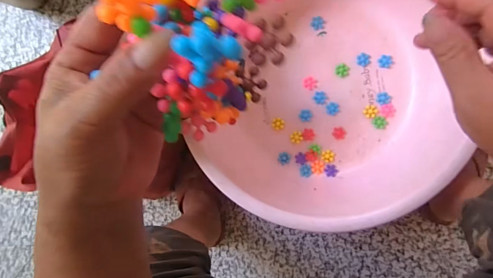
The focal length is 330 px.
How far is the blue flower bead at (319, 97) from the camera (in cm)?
67.4
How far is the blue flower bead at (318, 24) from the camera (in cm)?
66.7
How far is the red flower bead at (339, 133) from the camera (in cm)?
67.0
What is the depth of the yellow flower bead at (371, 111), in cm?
65.8
